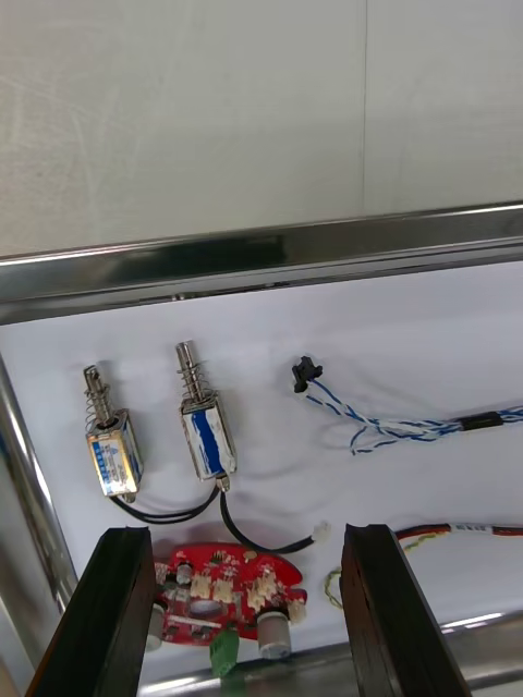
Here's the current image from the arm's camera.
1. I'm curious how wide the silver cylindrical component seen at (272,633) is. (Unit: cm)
1.5 cm.
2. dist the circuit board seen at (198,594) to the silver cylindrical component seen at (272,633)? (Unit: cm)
4.3 cm.
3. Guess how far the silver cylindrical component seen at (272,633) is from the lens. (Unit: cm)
20.5 cm.
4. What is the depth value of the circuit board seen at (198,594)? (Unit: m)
0.197 m.
